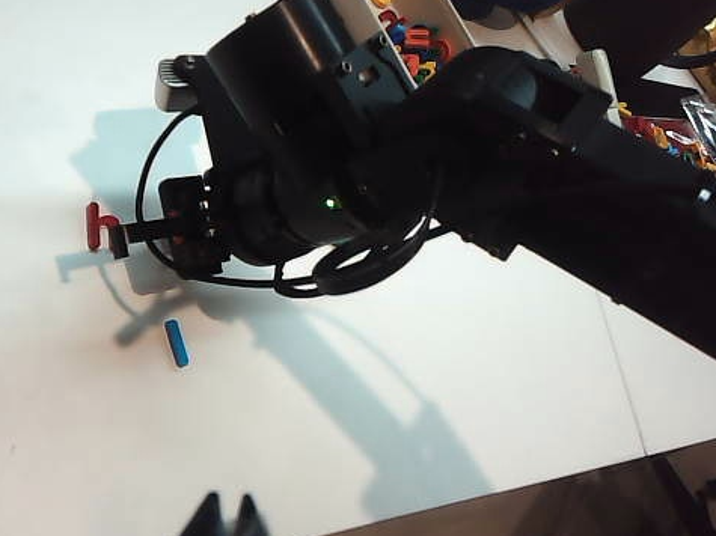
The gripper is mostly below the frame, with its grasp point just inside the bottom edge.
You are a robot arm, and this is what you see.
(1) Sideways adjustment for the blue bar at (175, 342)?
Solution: 2.8 inches left to line up with the blue bar at (175, 342).
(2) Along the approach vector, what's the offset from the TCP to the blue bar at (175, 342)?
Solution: 11.7 inches forward.
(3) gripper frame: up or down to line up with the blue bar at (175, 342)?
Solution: In the gripper's own frame, the vertical direction toward the blue bar at (175, 342) is down.
